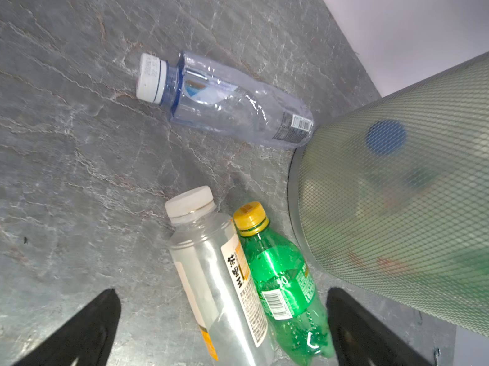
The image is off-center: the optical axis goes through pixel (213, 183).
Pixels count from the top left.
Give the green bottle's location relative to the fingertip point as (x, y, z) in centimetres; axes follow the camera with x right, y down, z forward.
(6.9, 5.6, 9.5)

